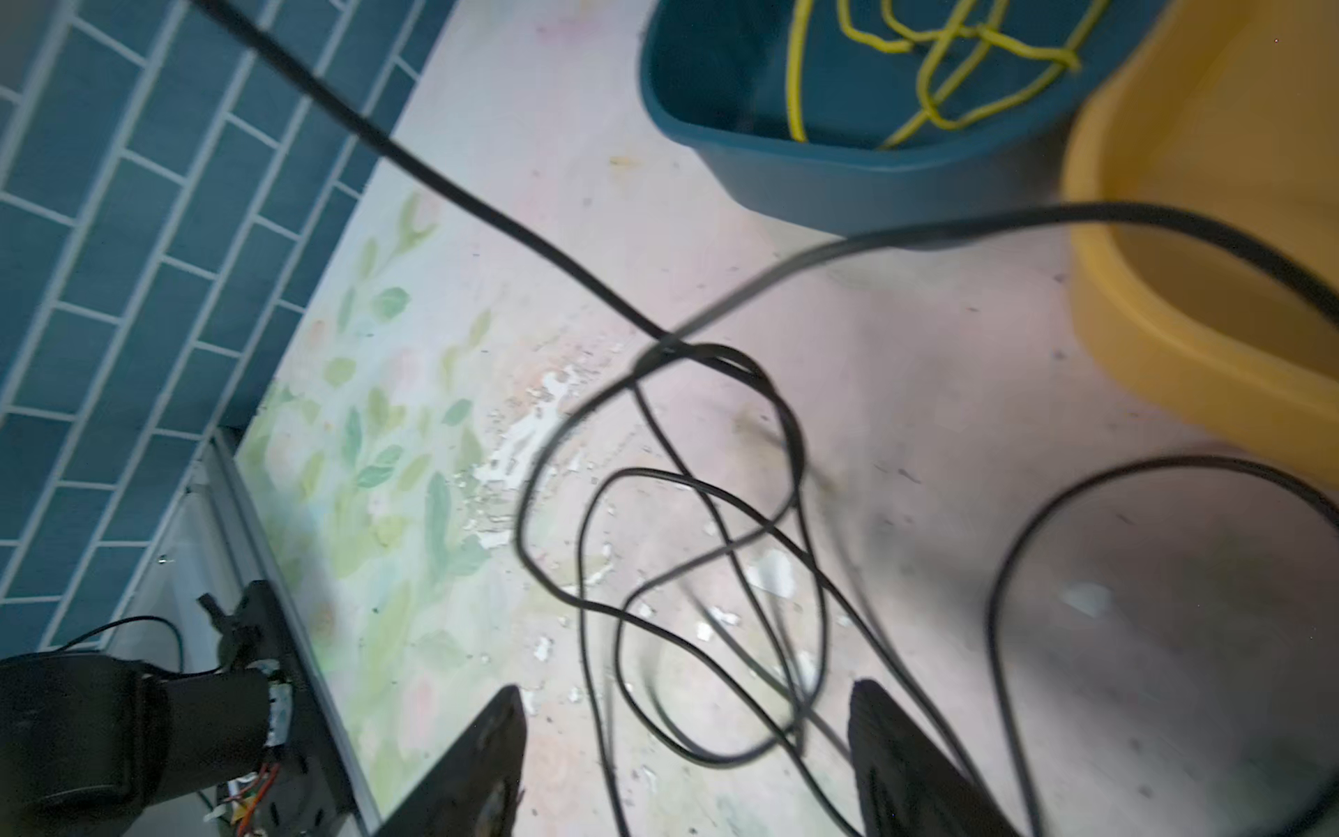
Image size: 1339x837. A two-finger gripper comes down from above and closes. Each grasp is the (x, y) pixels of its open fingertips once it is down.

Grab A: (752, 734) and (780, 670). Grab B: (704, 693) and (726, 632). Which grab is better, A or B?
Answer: B

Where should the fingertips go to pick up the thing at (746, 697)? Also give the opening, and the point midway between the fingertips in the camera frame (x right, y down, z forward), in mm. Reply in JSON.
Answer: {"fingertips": [[703, 693], [730, 634]], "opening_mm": 26, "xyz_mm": [14, 87, 194]}

